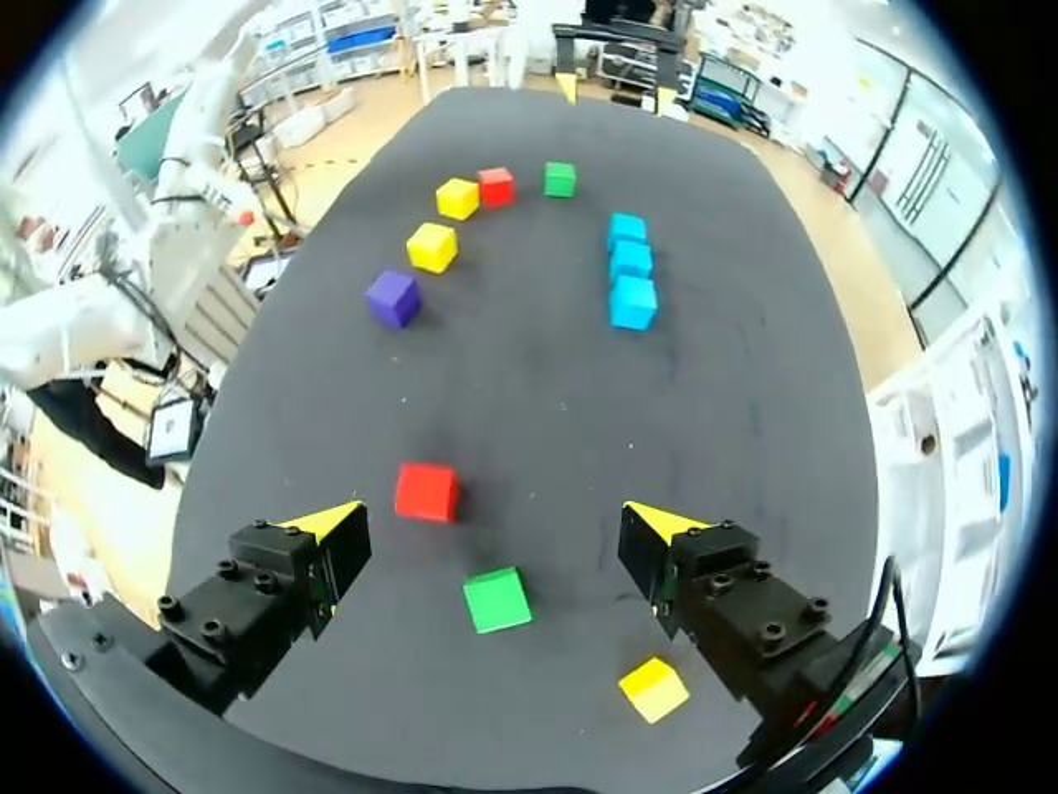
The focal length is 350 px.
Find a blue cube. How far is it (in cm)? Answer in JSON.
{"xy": [633, 298], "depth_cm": 24.7}
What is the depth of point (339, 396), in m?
0.243
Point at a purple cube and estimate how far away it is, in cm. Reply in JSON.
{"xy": [394, 301], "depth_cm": 24.1}
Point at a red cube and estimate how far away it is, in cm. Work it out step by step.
Location: (427, 488)
Edge pixels: (397, 488), (457, 496)
Apparent size = sqrt((457 - 397)**2 + (496 - 488)**2) = 61 px
Real size ~ 3.4 cm
Depth = focal length * real size / apparent size = 350 * 3.4 / 61 = 19.5 cm
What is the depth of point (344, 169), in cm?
168.3
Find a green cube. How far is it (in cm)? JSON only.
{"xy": [498, 604], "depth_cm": 16.0}
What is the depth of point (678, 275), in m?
0.298
